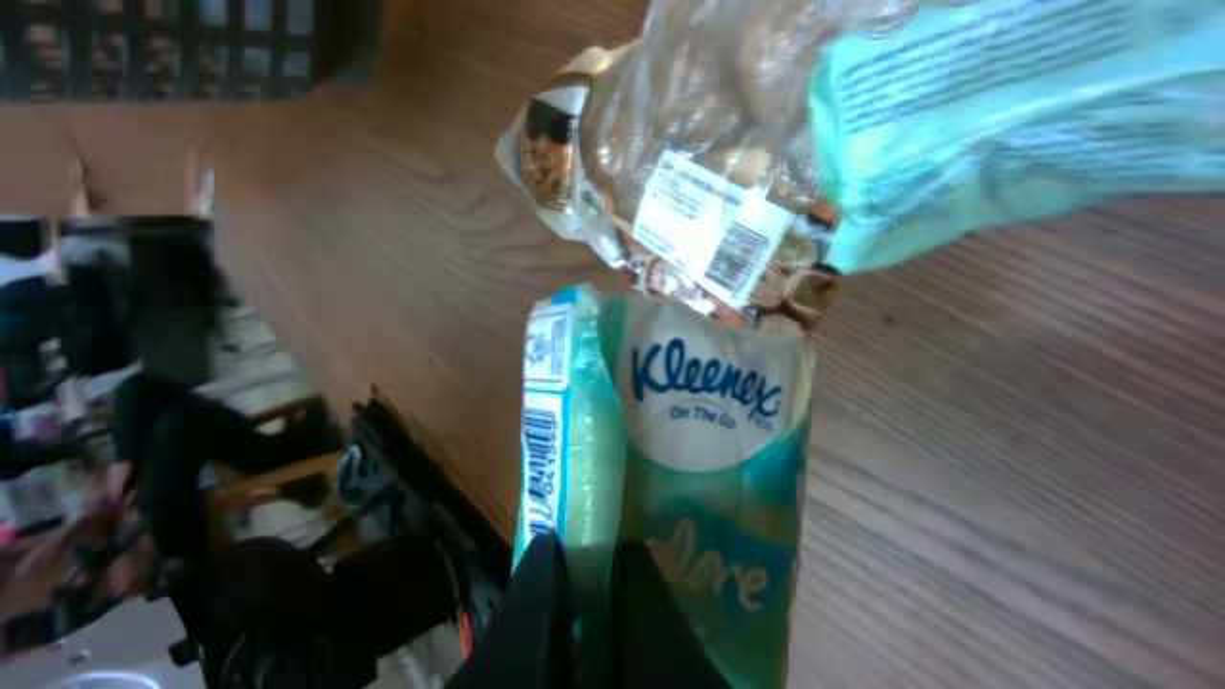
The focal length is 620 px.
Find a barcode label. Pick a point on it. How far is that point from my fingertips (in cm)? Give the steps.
Where the fingertips would meet: at (605, 569), depth: about 9.5 cm
Barcode label: at (542, 402), depth: about 9.3 cm
Forward = object depth - fingertip depth = 9.3 - 9.5 = -0.2 cm
Right of the fingertips: about -0.9 cm
Down from the fingertips: about -2.6 cm
Distance = sqrt(forward^2 + right^2 + down^2) = sqrt((-0.2)^2 + (-0.9)^2 + (-2.6)^2) = 2.8 cm
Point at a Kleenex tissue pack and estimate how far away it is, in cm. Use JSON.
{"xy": [665, 393], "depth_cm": 9.7}
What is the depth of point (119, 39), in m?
0.299
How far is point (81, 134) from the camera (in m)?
0.601
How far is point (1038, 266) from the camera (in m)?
0.176
